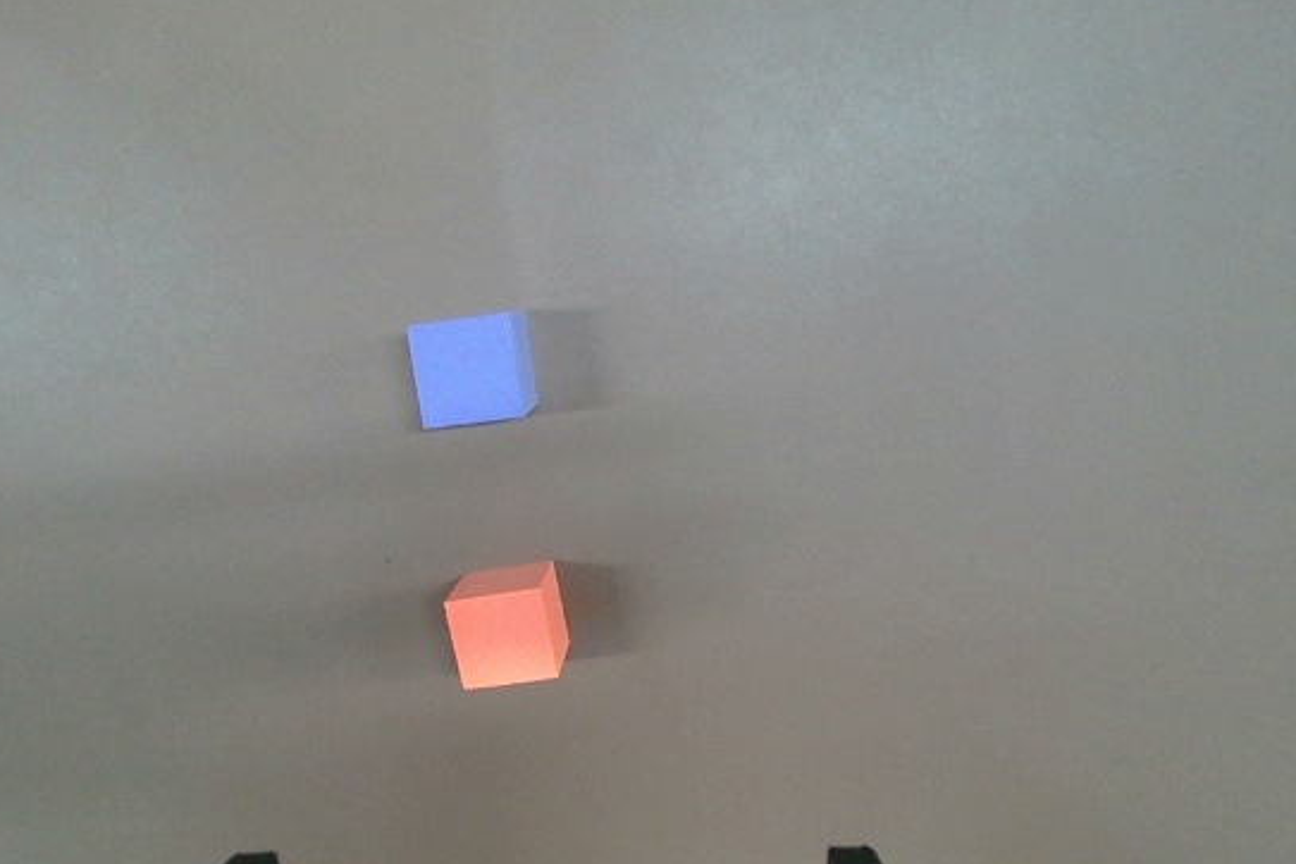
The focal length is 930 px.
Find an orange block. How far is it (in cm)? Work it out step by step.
Location: (507, 621)
Edge pixels: (498, 568), (515, 681)
Apparent size = sqrt((515 - 498)**2 + (681 - 568)**2) = 114 px
True size ~ 7.5 cm
Distance from the camera = focal length * true size / apparent size = 930 * 7.5 / 114 = 61.2 cm
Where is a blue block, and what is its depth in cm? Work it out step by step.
Location: (476, 375)
Edge pixels: (415, 378), (531, 362)
Apparent size = sqrt((531 - 415)**2 + (378 - 362)**2) = 117 px
True size ~ 6.7 cm
Distance from the camera = focal length * true size / apparent size = 930 * 6.7 / 117 = 53.3 cm
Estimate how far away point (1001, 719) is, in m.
0.629
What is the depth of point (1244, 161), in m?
0.527
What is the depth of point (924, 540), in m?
0.599
